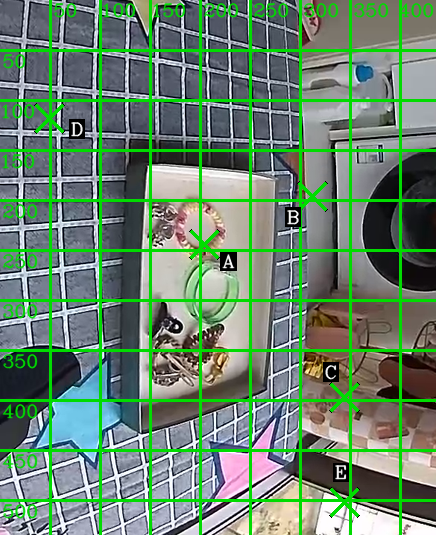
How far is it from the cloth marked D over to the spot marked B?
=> The direct distance between the cloth marked D and the spot marked B works out to 1386 millimeters.
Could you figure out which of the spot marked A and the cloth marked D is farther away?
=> Of the two, the spot marked A and the cloth marked D, the farther is the spot marked A.
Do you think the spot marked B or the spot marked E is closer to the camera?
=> For the spot marked B versus the spot marked E, closer to the camera is the spot marked E.
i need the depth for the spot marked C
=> In camera coordinates, the spot marked C has a depth of 1337 millimeters.
